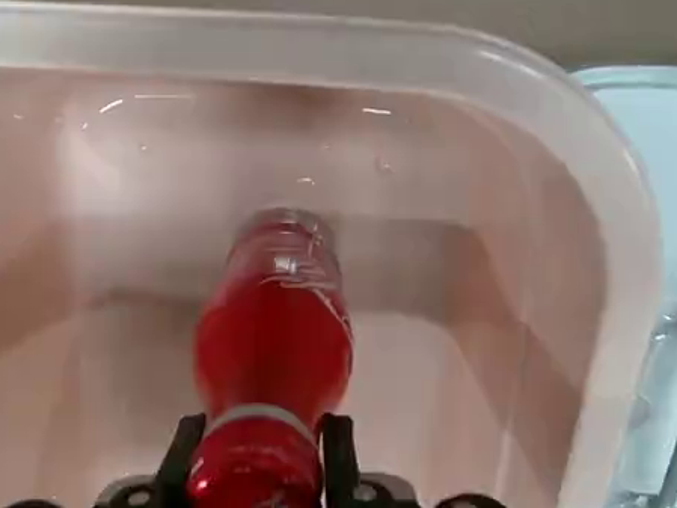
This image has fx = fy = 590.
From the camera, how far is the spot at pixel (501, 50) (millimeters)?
118 mm
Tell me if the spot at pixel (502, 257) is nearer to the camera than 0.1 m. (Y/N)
N
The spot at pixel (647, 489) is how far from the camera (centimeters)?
32.0 cm
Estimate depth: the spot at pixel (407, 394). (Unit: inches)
12.4 in
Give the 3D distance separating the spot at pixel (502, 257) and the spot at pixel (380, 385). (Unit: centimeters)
10.7 cm
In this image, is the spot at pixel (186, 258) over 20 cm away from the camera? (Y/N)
Y
